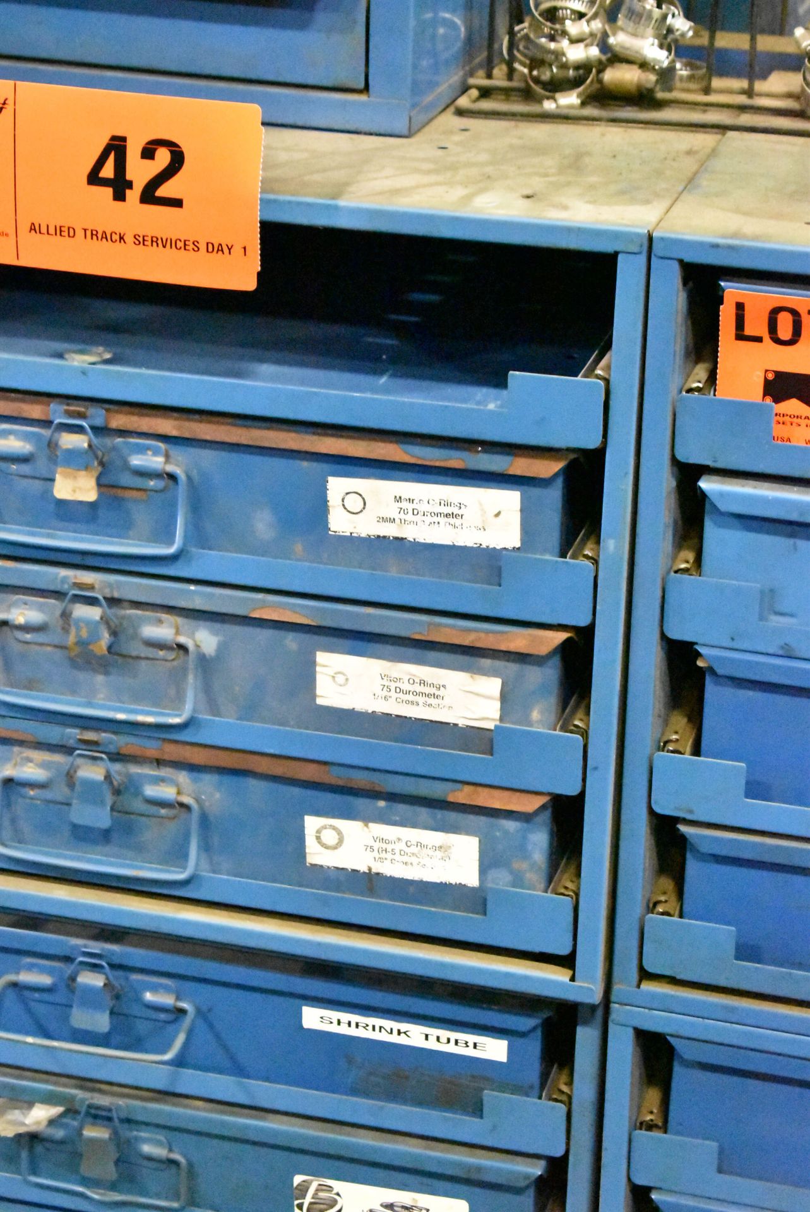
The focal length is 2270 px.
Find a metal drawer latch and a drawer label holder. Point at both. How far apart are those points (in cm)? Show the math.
Metal drawer latch: at (91, 994), depth ≈ 106.7 cm
Drawer label holder: at (405, 1033), depth ≈ 105.0 cm
Gap in the image plane ≈ 14.9 cm
Depth gap = 106.7 − 105.0 = 1.7 cm
Straight-line distance = √(gap in the image plane² + depth gap²) = √(14.9² + 1.7²) = 15.0 cm
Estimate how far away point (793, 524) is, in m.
0.93
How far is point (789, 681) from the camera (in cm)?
95.3
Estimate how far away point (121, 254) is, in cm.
92.7
